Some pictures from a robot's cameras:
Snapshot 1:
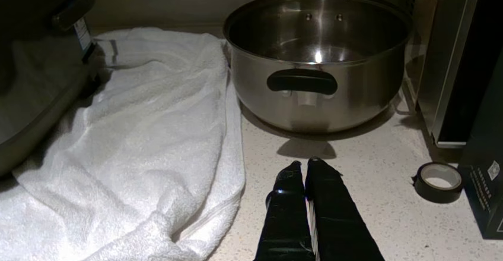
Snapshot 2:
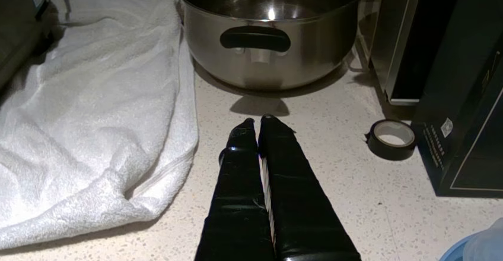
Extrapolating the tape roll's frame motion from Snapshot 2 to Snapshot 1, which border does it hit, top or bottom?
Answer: bottom
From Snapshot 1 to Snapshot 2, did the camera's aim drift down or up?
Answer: down
